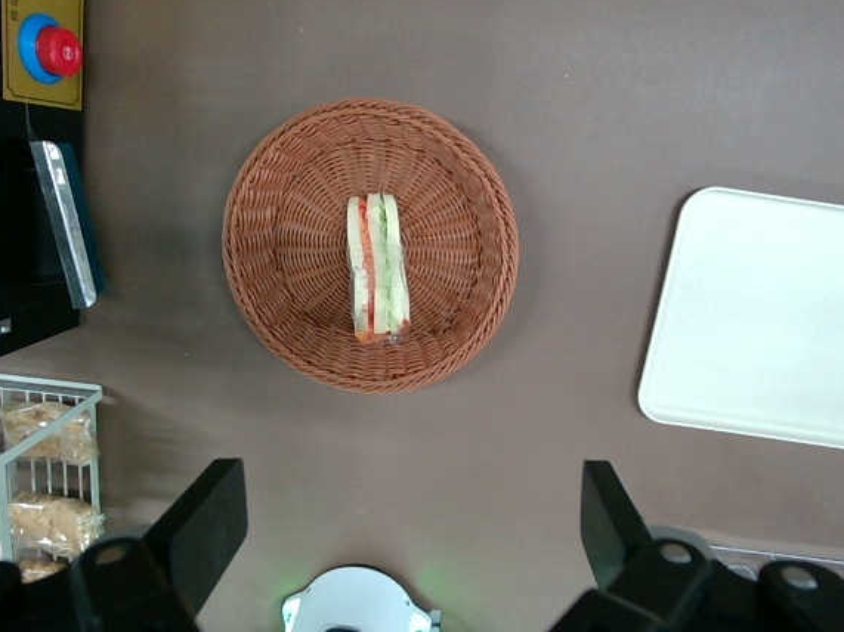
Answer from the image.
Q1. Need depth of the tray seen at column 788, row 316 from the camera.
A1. 24.2 inches

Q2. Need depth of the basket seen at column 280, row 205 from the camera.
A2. 23.5 inches

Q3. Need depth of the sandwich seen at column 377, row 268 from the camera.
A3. 21.0 inches

